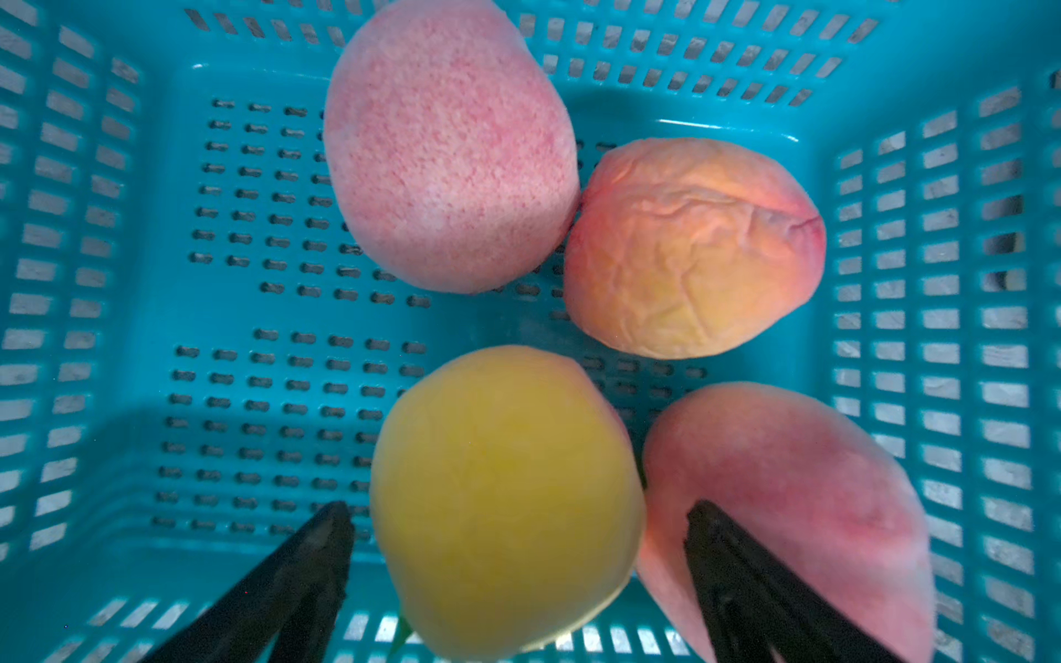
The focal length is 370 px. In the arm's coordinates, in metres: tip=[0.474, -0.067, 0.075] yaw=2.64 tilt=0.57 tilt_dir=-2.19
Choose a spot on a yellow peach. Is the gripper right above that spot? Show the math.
Yellow peach: at (505, 500)
Where the gripper would land: (522, 523)
Offset right in the image ≈ -0.005 m
Offset up in the image ≈ 0.012 m
Image right, in the arm's axes = (cos(yaw), sin(yaw)) = (cos(2.64), sin(2.64)) = (-0.877, 0.481)
Image up, in the arm's axes = (-sin(yaw), cos(yaw)) = (-0.481, -0.877)
Move = offset right × image right + offset up × image up = -0.005 × (-0.877, 0.481) + 0.012 × (-0.481, -0.877) = (-0.001, -0.013) m
Goal = tip + move = (0.474, -0.067) + (-0.001, -0.013) = (0.473, -0.080) m
Distance to move = √((-0.001)² + (-0.013)²) = 0.013 m
Lined up (within 0.02 m)? 0.013 < 0.02, so yes
